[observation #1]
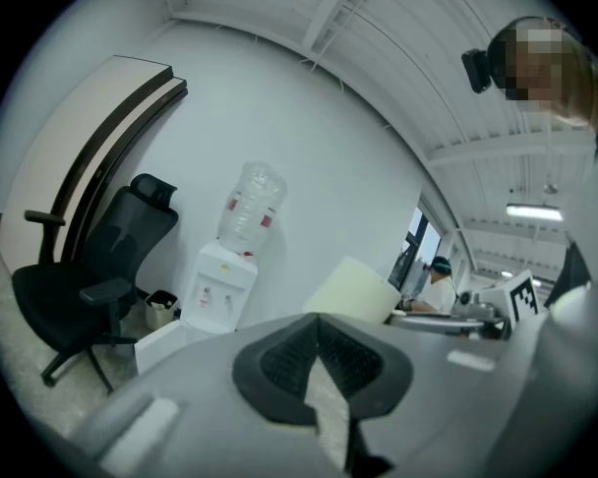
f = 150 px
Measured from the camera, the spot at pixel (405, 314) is 142 mm away.
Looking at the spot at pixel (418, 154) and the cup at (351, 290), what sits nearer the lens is the cup at (351, 290).
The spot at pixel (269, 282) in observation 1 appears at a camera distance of 1175 mm.
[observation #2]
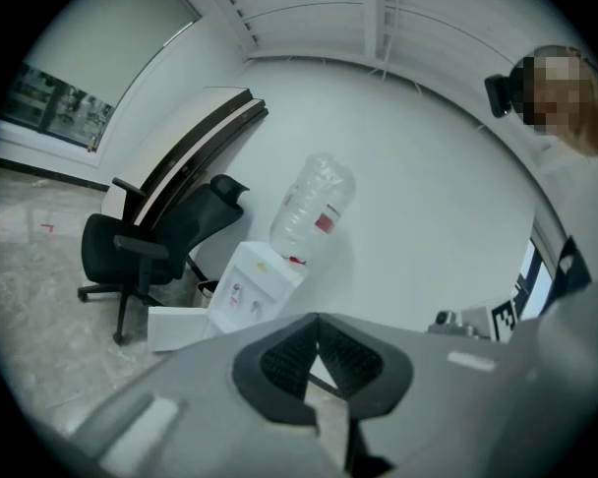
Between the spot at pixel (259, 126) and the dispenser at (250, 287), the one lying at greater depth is the spot at pixel (259, 126).
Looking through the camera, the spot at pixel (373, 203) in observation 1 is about 1400 mm away.
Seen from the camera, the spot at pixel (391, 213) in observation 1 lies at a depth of 1513 mm.
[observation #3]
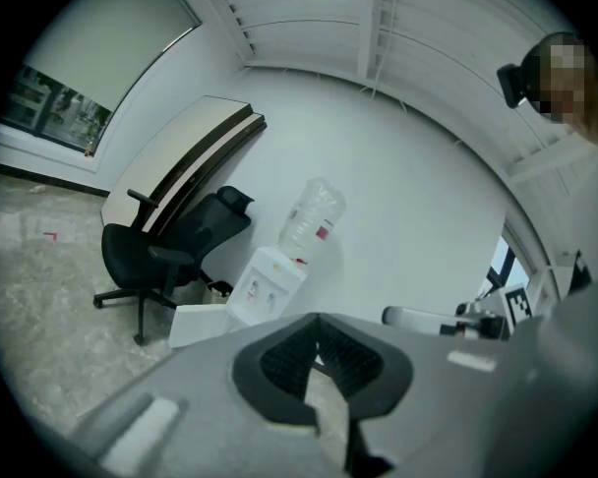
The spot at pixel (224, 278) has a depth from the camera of 1276 mm.
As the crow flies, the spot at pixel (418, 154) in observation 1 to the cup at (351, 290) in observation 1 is 2164 mm.
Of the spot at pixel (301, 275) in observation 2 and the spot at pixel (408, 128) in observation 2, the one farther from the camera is the spot at pixel (408, 128) in observation 2.
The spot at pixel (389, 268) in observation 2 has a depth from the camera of 807 mm.
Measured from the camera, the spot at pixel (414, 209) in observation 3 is 996 mm away.
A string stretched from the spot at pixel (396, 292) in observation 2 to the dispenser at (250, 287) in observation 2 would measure 849 mm.
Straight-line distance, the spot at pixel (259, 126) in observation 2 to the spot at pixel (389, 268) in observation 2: 1548 mm.
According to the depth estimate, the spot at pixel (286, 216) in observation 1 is 1148 mm from the camera.
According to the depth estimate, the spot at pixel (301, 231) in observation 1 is 1202 mm from the camera.
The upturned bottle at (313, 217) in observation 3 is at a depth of 746 mm.
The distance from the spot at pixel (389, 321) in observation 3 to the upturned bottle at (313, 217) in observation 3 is 642 mm.
